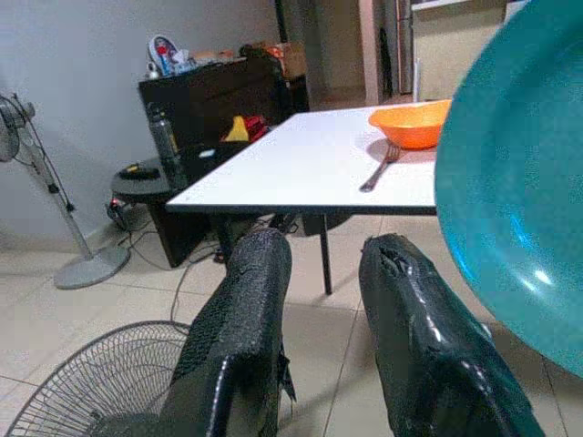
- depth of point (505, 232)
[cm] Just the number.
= 19.4
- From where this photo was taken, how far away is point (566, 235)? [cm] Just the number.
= 17.6
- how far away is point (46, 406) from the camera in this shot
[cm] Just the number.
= 54.6
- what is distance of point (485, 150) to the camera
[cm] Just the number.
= 19.4
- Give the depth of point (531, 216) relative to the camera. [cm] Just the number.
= 18.7
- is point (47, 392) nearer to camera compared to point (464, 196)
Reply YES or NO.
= NO
